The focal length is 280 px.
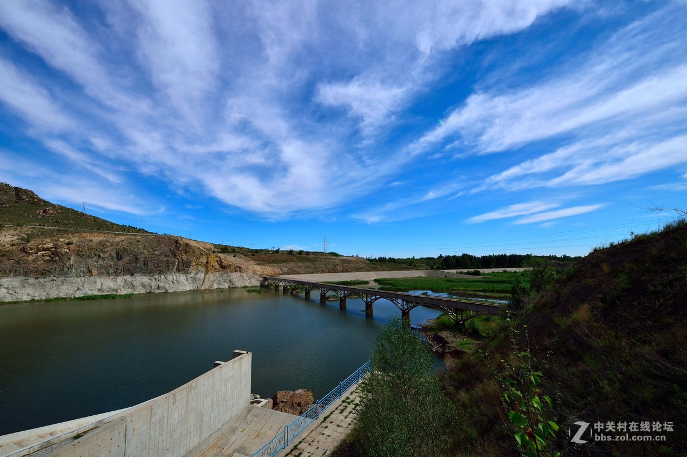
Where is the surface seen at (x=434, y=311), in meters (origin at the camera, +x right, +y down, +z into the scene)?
(14.47, 13.15, 44.19)

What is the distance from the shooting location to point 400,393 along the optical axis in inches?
324

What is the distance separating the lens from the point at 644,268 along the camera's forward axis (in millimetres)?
8703

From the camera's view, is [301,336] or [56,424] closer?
[56,424]

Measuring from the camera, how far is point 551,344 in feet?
28.6

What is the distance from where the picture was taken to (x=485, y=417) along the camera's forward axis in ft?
25.1

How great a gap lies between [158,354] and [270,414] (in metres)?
12.7

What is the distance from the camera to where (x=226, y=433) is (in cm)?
1247

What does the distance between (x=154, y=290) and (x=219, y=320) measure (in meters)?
33.5

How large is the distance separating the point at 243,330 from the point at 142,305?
2392 centimetres

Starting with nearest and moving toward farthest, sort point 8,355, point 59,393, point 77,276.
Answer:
point 59,393 → point 8,355 → point 77,276

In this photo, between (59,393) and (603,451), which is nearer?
(603,451)

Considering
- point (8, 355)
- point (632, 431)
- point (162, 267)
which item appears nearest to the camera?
point (632, 431)

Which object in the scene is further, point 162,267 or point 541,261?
point 162,267

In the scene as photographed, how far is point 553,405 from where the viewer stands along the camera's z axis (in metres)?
6.60

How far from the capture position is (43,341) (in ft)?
74.6

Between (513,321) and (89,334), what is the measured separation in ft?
111

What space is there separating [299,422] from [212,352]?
1300 centimetres

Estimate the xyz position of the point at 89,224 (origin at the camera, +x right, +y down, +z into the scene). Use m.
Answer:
(-61.92, -0.98, 67.88)

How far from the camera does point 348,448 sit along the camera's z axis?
30.2 ft

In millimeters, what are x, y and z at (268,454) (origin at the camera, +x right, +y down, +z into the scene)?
(-2662, 8057, 9938)

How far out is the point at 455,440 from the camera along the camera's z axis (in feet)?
23.2

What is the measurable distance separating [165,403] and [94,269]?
55097 millimetres
